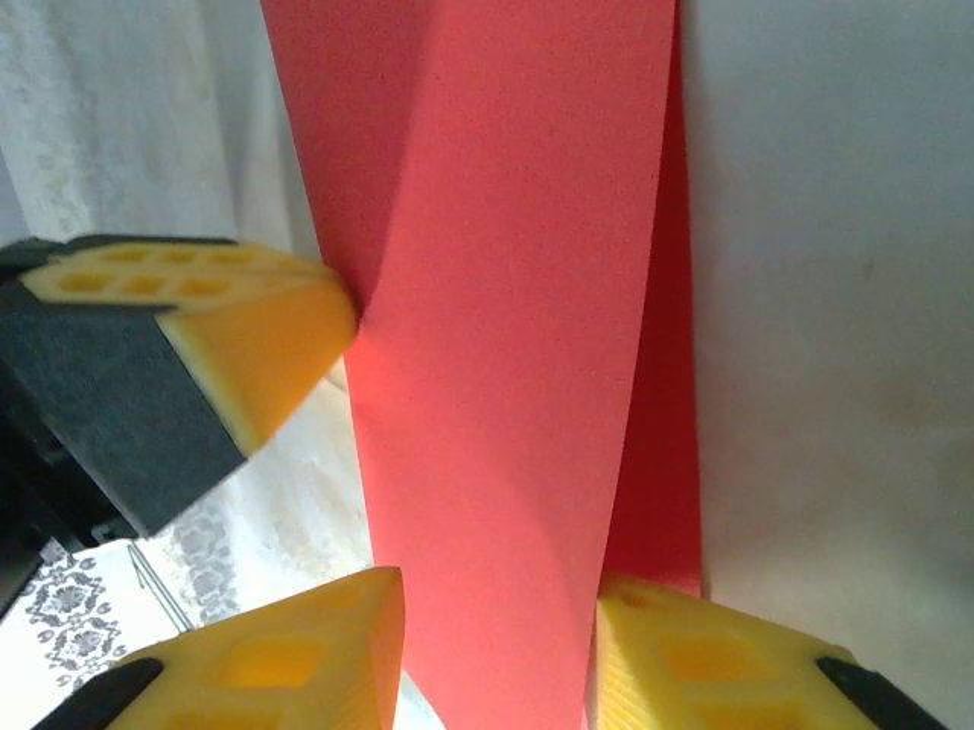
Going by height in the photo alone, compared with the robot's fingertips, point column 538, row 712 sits lower.
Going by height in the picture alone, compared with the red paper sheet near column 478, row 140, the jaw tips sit lower.
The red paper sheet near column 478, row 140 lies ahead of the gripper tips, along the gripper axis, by 3.6cm.
